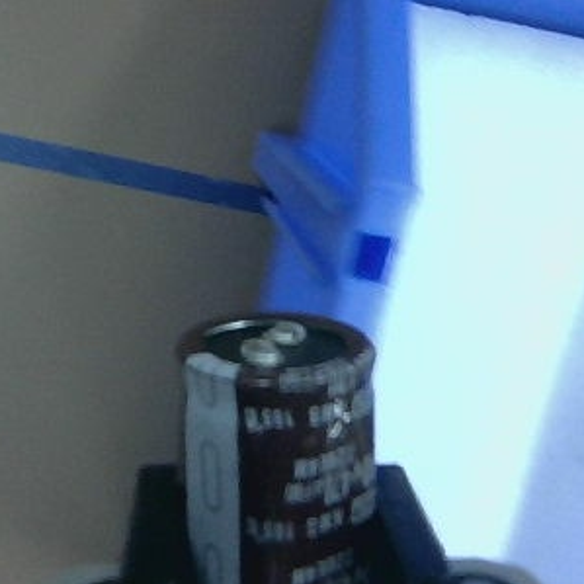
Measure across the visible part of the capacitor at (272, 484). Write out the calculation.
Actual size ≈ 2.8 cm
Endpoints: (187, 485), (374, 483)
Size in the image = √((374 − 187)² + (485 − 483)²) = 187 px
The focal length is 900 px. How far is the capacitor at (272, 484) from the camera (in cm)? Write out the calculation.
Distance from the camera = focal length × actual size / size in the image = 900 × 2.8 / 187 = 13.5 cm
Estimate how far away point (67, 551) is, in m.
0.349
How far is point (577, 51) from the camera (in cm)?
32.7
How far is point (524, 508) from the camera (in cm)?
36.2
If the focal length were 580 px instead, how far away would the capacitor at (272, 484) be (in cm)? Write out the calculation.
Distance from the camera = focal length × actual size / size in the image = 580 × 2.8 / 187 = 8.7 cm
